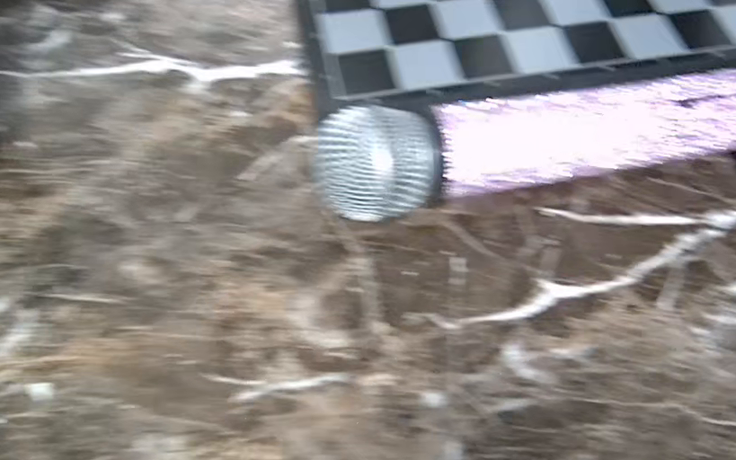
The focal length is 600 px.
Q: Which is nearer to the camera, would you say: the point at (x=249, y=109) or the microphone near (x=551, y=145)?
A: the microphone near (x=551, y=145)
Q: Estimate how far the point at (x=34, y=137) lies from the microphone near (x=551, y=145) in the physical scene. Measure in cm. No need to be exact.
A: ~27 cm
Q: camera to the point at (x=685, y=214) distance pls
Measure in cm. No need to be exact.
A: ~31 cm
